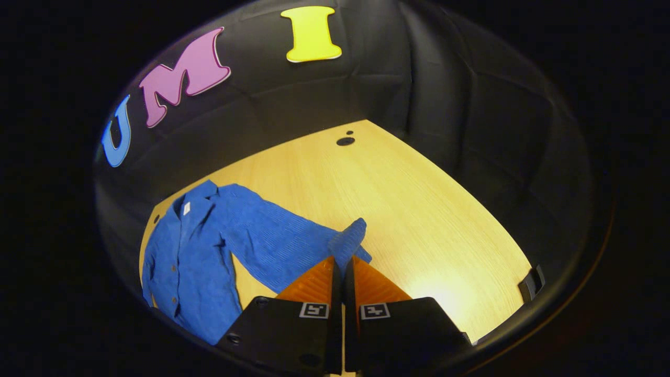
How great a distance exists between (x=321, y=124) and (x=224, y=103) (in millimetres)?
329

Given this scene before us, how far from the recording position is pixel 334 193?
1.000 feet

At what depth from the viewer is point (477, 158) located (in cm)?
39.6

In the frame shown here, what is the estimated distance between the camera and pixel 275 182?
0.369 m

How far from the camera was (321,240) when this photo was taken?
234 mm

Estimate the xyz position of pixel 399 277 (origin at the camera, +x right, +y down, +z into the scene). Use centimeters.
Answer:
(7.8, 12.0, 17.3)

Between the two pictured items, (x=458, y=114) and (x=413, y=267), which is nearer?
(x=413, y=267)

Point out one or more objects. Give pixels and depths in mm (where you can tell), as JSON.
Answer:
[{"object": "black cloth wall", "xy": [445, 104], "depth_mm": 396}, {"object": "garment", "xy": [183, 256]}, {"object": "pale wooden counter", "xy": [419, 209], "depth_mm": 243}, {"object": "cuff", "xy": [348, 238]}]

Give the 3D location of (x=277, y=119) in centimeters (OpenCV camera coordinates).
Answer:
(-18.3, -25.8, 45.5)

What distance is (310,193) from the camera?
1.044ft

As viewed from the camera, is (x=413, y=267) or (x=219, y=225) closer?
(x=413, y=267)

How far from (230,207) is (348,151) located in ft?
1.052

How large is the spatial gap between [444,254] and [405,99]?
0.610 meters

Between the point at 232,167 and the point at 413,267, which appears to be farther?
the point at 232,167

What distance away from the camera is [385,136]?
1.431 feet

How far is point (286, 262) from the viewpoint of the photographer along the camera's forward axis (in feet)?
0.707

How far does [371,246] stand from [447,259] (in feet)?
0.366

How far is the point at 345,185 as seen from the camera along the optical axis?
316mm
